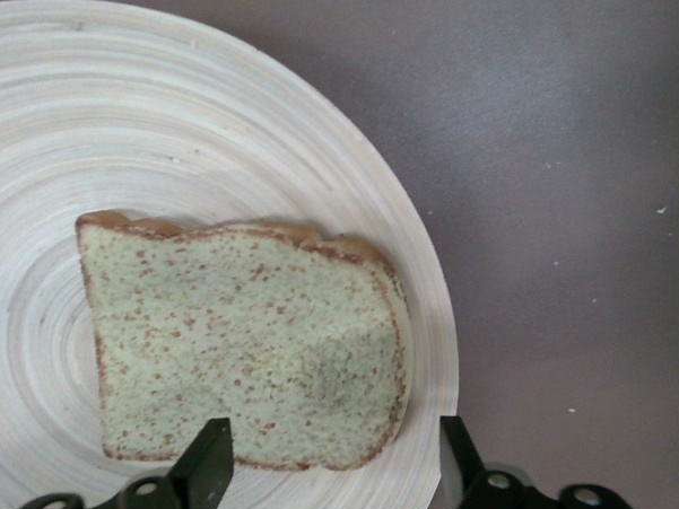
<question>Should the gripper move to the right or to the left in order to pull away from the plate at (144, 112)?
(a) left (b) right</question>
<answer>(b)</answer>
<question>Pick the plate at (144, 112) as your reference: is the bread to the left or to the right in the frame?
(a) right (b) left</question>
<answer>(a)</answer>
<question>Does pushing the gripper 36 mm ahead make its fingertips overshoot the bread?
(a) Yes (b) No</question>
<answer>(a)</answer>
